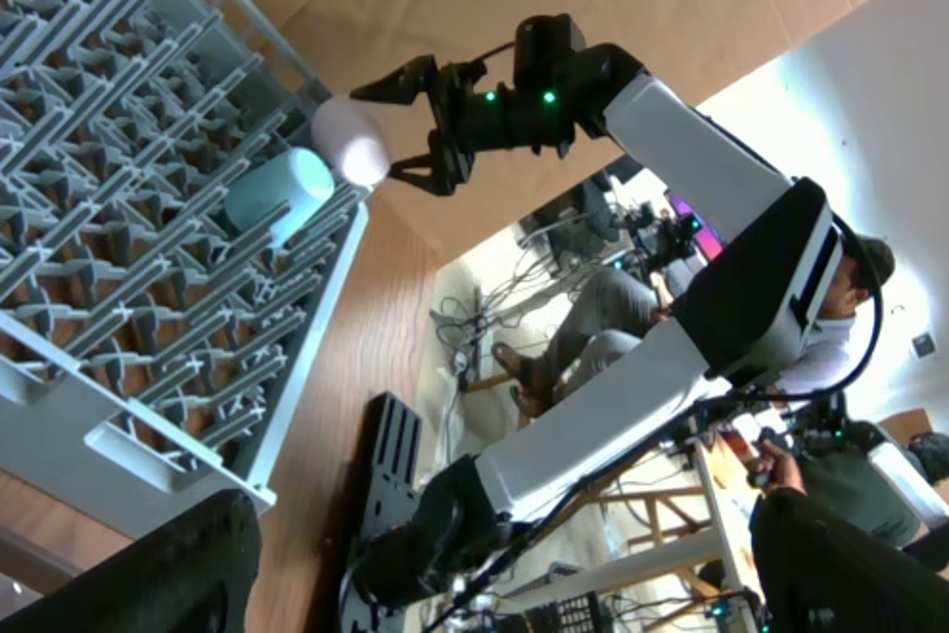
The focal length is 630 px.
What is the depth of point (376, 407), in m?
0.674
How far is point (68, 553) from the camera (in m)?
0.369
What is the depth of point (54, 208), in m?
0.452
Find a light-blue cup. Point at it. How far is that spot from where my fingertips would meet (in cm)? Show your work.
Where the fingertips would meet: at (502, 520), depth ≈ 9.5 cm
Light-blue cup: at (294, 181), depth ≈ 57.2 cm
Forward = object depth − fingertip depth = 57.2 − 9.5 = 47.7 cm
Right of the fingertips ≈ -19.7 cm
Down from the fingertips ≈ -14.3 cm
Total distance = √(forward² + right² + down²) = √(47.7² + (-19.7)² + (-14.3)²) = 53.6 cm
